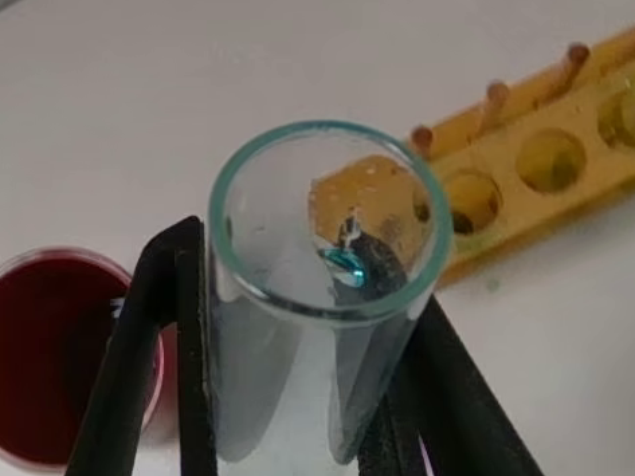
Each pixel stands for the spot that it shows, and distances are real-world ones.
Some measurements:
distance point (x=19, y=93) and point (x=457, y=286) About 233 millimeters.
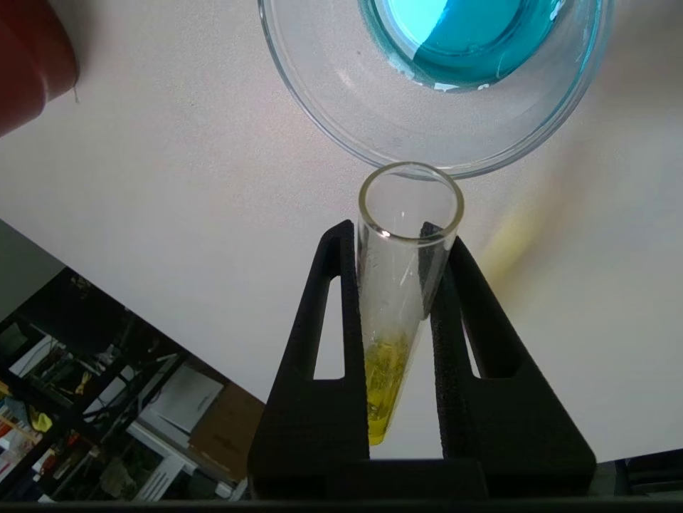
distance point (x=670, y=169) and point (x=538, y=269) About 65 millimeters.
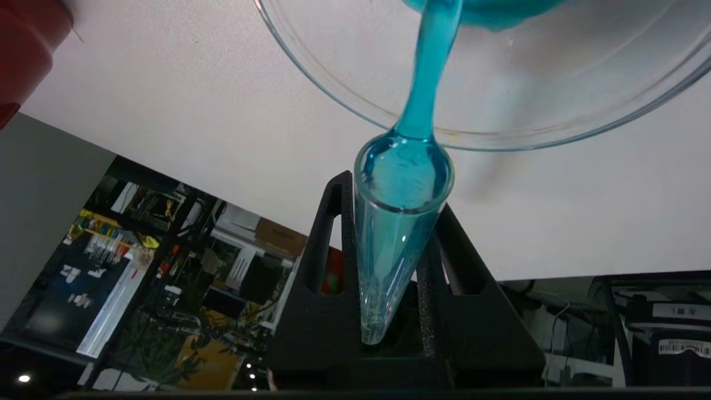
distance point (x=689, y=356) and the dark-red cup near (x=28, y=44) About 425 millimeters.
